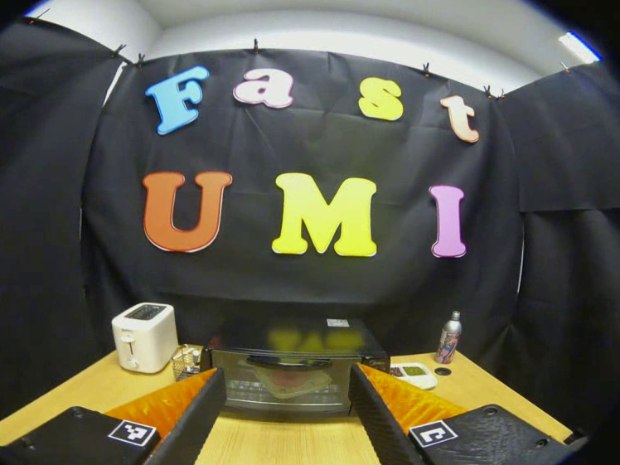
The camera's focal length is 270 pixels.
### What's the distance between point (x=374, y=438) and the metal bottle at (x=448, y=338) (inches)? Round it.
26 inches

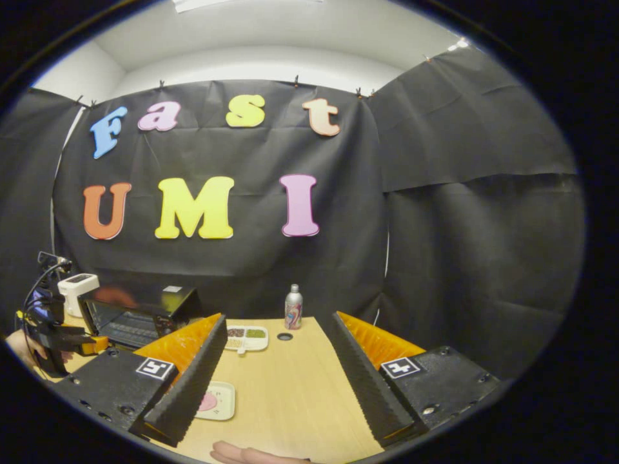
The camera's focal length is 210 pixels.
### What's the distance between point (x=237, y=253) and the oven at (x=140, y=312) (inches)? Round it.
20 inches

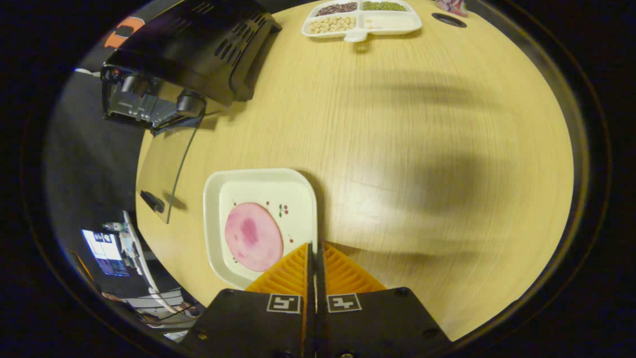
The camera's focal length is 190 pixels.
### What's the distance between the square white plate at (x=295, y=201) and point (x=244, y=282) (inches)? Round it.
5 inches

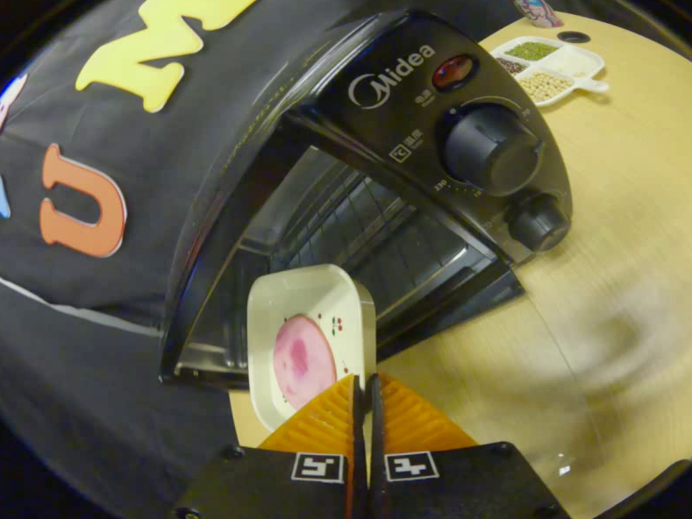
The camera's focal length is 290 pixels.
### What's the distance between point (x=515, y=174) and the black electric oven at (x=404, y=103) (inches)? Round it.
2 inches

